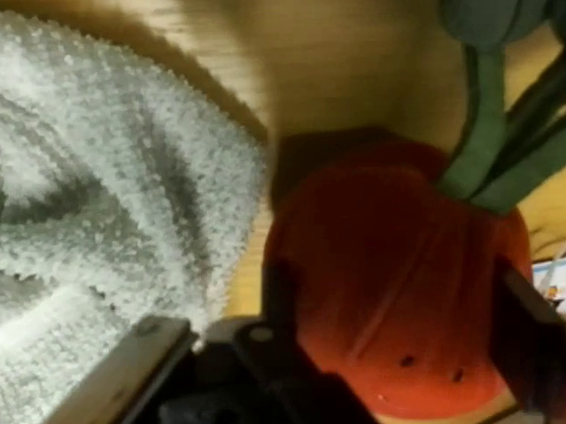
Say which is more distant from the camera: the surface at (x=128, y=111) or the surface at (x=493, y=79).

The surface at (x=128, y=111)

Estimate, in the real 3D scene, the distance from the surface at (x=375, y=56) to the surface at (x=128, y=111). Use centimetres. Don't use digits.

Seven centimetres

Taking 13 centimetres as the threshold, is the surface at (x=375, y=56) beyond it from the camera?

Yes

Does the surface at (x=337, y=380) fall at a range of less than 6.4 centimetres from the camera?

No

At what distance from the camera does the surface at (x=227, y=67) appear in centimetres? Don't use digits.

Eighteen centimetres

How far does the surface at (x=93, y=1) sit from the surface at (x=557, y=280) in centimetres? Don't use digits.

Eighteen centimetres

